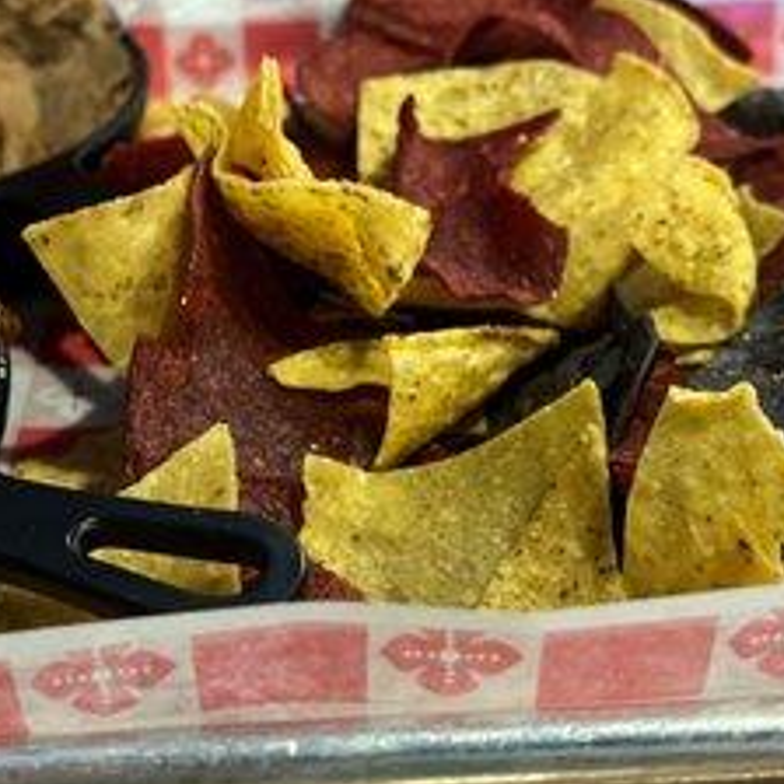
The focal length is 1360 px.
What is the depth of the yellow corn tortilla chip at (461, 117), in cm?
32.8
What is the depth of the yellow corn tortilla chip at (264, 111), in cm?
27.6
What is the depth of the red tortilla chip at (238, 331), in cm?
26.3
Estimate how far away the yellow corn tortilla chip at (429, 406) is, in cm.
26.0
